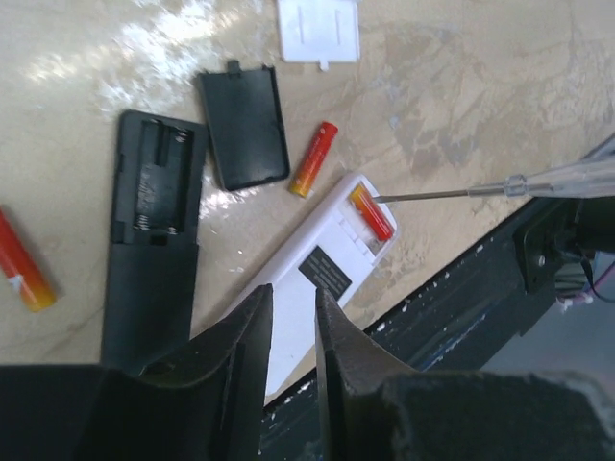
Q: How far off is the screwdriver at x=588, y=178 from the hand's fingertips?
Options: 29.8 cm | 11.3 cm | 18.3 cm
A: 11.3 cm
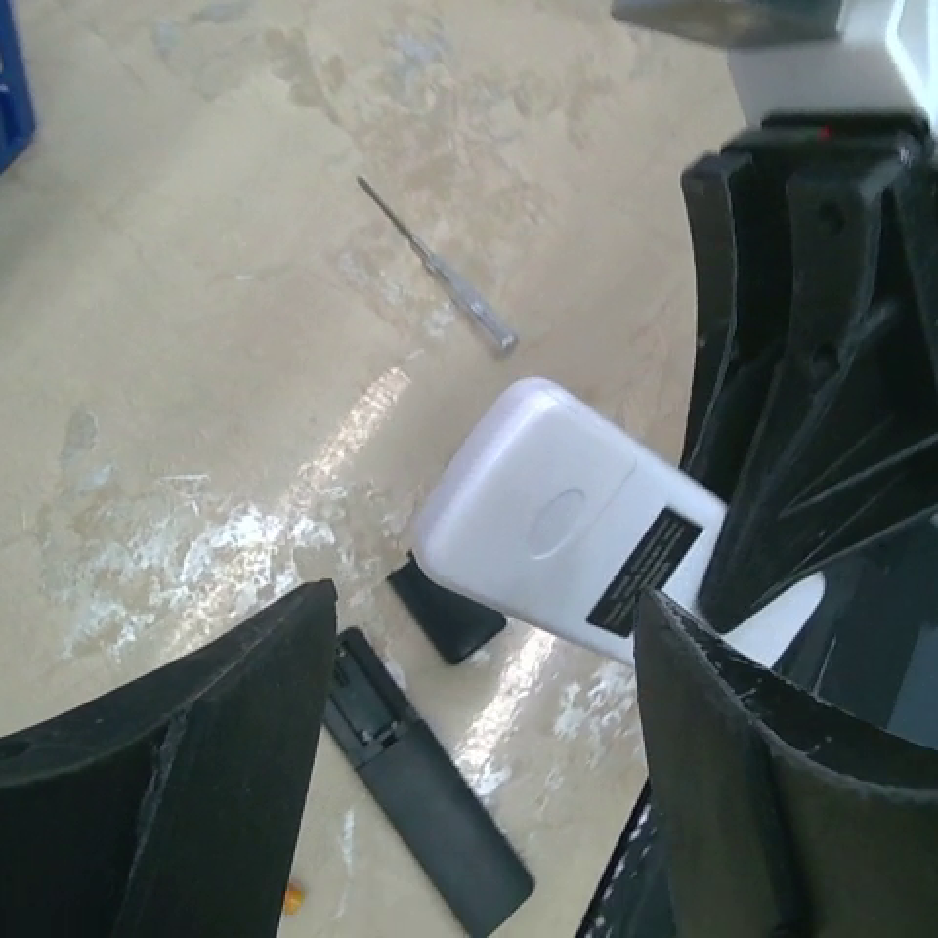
Q: How far off is the black cover at x=387, y=743 from the hand's fingertips?
Options: 11.5 cm | 47.3 cm | 95.8 cm | 23.4 cm
A: 23.4 cm
